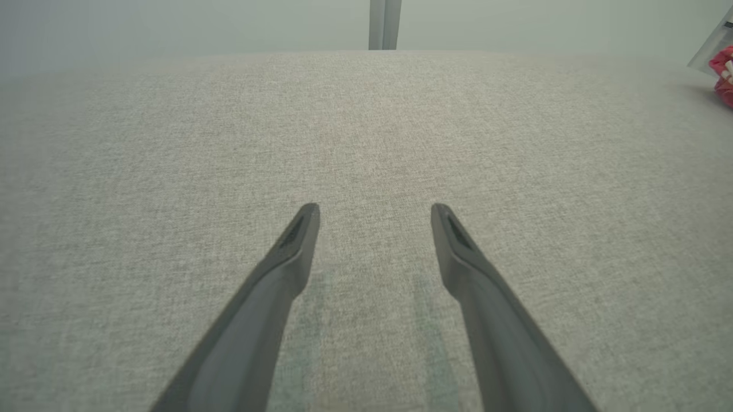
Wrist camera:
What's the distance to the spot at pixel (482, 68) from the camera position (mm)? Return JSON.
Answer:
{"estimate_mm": 311}
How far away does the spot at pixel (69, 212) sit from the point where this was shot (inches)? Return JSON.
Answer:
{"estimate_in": 5.8}
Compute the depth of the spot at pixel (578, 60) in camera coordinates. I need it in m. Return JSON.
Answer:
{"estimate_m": 0.362}
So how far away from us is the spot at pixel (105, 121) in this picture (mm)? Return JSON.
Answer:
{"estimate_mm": 207}
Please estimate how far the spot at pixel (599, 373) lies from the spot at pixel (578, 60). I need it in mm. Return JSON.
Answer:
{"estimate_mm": 398}
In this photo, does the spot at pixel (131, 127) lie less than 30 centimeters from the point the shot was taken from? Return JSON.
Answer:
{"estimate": true}
